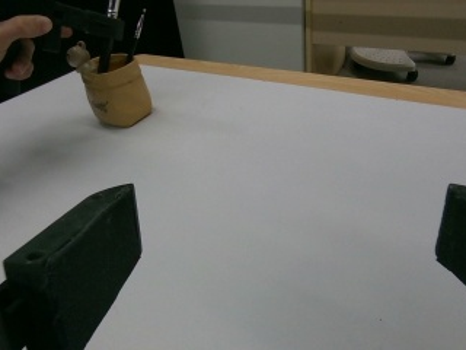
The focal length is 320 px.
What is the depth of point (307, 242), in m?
0.25
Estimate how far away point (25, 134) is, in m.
0.44
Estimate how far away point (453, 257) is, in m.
0.09
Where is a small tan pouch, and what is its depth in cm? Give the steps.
Pixel: (117, 89)
Opposite edges: (89, 100), (143, 80)
Size in the image = sqrt((143 - 89)^2 + (100 - 80)^2) = 58 px
Physical size: about 7.5 cm
Distance = focal length * physical size / size in the image = 320 * 7.5 / 58 = 41.4 cm
